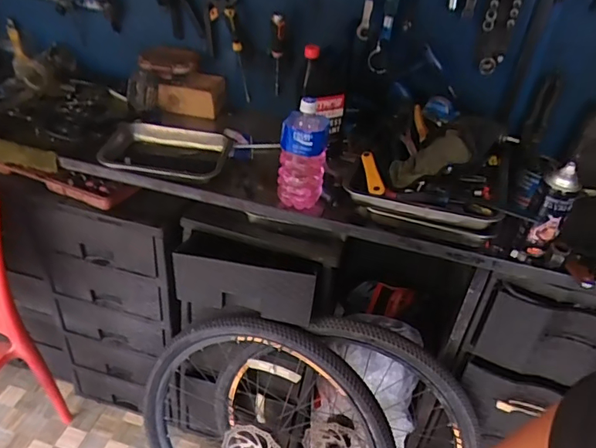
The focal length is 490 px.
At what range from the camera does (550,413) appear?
0.274 metres

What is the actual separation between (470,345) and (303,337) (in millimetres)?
351

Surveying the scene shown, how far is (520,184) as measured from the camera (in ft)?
3.319

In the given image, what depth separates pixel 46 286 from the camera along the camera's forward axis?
52.31 inches

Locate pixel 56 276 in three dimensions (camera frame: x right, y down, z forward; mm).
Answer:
(-617, 135, 1247)

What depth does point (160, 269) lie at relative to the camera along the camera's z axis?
1.119 meters

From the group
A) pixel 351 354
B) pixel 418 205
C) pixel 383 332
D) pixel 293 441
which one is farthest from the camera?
pixel 351 354

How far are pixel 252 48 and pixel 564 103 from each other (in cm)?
73.3

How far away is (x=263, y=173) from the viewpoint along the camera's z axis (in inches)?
42.29

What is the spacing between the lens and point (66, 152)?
1.012 metres

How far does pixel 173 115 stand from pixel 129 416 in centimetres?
93.1

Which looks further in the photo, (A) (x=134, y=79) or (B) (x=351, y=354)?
(B) (x=351, y=354)

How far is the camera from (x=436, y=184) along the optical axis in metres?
0.917

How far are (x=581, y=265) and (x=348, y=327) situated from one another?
0.461 meters

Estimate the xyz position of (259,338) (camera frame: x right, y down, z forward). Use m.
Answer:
(-0.086, 0.253, 1.075)

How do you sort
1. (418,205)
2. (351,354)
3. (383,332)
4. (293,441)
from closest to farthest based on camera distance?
(418,205), (383,332), (293,441), (351,354)

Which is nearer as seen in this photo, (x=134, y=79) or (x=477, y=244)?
(x=477, y=244)

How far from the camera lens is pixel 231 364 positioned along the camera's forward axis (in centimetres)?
118.1

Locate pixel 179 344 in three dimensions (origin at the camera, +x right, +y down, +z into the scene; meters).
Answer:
(-0.280, 0.284, 1.152)

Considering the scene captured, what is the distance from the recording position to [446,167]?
91.3cm

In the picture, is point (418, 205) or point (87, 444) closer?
point (418, 205)

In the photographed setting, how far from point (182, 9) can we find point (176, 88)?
18.8cm

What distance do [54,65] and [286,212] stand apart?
819 mm
